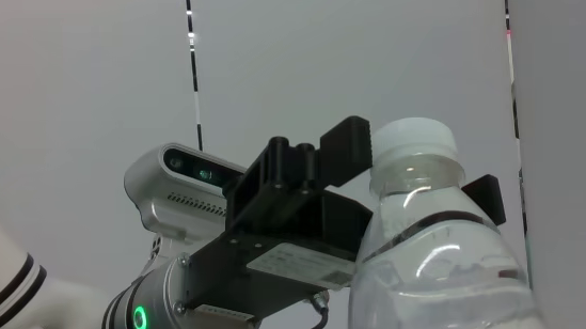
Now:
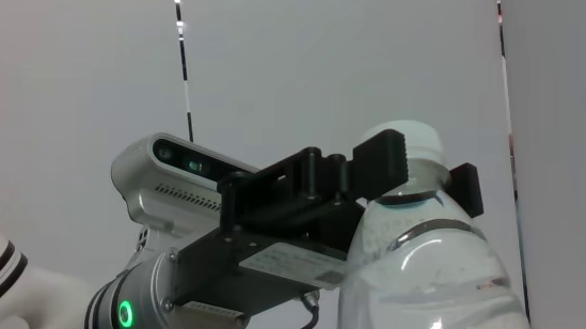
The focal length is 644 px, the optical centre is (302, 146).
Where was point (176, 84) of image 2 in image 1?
[186, 95]
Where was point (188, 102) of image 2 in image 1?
[198, 113]
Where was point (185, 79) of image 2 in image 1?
[195, 90]
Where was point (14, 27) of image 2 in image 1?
[28, 39]
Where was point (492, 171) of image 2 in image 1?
[502, 179]
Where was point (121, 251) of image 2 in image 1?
[133, 259]
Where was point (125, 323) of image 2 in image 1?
[140, 327]
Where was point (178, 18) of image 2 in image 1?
[190, 29]
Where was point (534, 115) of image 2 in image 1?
[543, 123]
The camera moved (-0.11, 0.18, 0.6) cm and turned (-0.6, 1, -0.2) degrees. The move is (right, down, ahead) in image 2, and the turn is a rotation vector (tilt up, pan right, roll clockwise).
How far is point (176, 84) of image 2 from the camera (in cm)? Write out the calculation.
Match in image 1: (186, 95)
Lens distortion: small
With the camera's turn undone = (186, 95) rotated by (0.6, -1, 0.2) degrees = (174, 88)
Parallax in y = 88 - 84 = 4 px, too small to triangulate
Estimated depth ≈ 74.6 cm
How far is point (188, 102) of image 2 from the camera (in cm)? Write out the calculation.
Match in image 1: (198, 113)
Lens distortion: small
With the camera's turn undone = (198, 113) rotated by (0.6, -1, 0.2) degrees = (186, 106)
Parallax in y = 106 - 102 = 4 px, too small to triangulate
Estimated depth ≈ 74.9 cm
